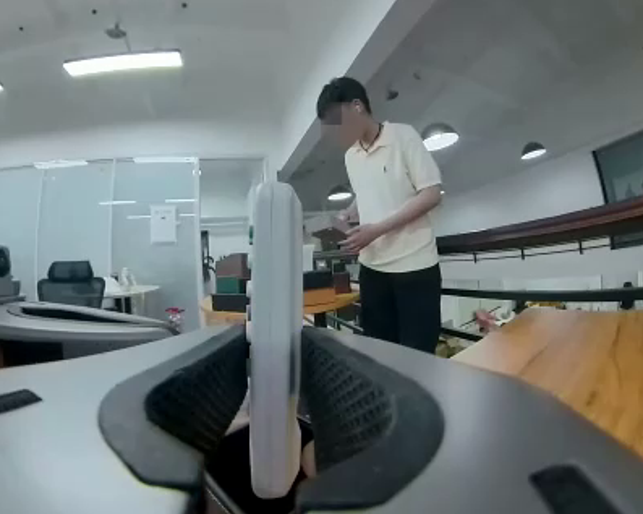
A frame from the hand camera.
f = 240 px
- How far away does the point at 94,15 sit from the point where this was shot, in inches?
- Maybe 39.6 inches.
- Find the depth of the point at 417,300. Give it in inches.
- The point at 417,300 sits about 35.3 inches away.
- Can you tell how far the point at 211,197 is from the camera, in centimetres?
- I'd say 320.3 centimetres.
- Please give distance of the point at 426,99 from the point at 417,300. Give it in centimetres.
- Just about 317.0 centimetres.
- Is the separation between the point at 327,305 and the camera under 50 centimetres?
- No
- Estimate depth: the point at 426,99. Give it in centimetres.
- It's roughly 285.2 centimetres from the lens.
